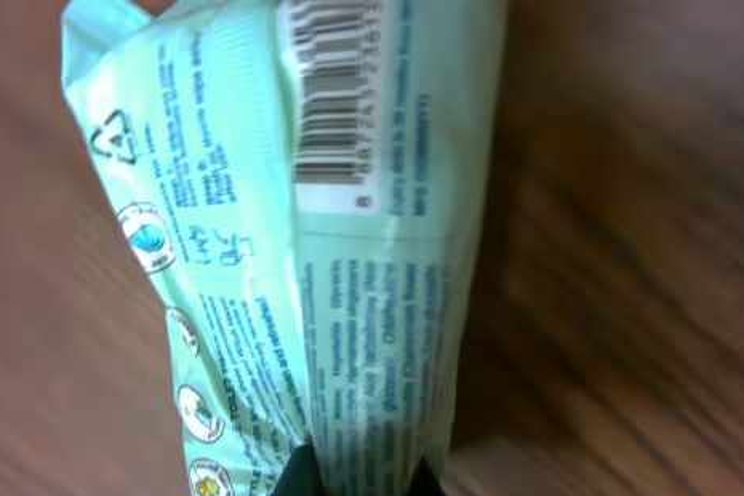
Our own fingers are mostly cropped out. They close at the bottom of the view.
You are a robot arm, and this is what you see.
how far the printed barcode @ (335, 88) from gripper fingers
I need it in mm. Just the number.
67
